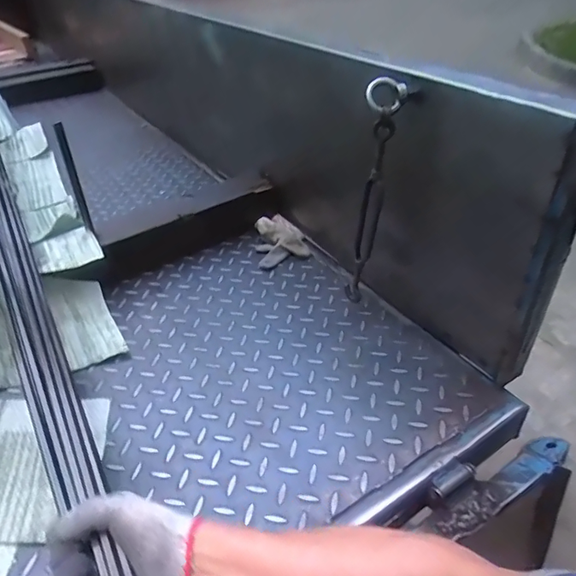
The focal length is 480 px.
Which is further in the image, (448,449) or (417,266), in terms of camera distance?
(417,266)

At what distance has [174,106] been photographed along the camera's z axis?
135.6cm

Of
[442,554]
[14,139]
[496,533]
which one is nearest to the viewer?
[442,554]

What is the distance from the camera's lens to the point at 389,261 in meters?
0.798

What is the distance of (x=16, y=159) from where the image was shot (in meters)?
1.405

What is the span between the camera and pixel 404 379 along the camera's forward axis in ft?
2.317

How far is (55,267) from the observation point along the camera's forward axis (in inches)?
32.21

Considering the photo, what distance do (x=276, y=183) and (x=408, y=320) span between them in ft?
1.476

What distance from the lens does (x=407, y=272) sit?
776mm

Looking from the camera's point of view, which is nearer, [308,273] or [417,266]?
[417,266]

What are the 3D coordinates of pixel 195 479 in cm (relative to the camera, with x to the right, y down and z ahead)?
(-11.6, 23.9, 59.6)

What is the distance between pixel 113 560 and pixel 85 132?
1.533 m

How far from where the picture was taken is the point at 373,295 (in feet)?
2.781

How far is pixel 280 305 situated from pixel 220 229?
0.355 meters

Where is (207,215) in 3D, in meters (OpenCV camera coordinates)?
(-0.191, -0.170, 1.129)

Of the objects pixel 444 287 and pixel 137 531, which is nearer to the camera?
pixel 137 531

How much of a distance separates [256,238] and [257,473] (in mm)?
549

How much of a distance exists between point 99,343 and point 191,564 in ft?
1.511

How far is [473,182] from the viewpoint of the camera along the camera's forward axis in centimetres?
56.6

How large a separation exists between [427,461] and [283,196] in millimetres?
661

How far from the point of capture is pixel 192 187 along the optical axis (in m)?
1.239

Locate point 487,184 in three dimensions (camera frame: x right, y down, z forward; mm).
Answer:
(230, -120, 551)

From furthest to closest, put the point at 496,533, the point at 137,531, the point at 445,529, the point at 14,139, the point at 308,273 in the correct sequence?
the point at 14,139 > the point at 308,273 > the point at 496,533 > the point at 445,529 > the point at 137,531
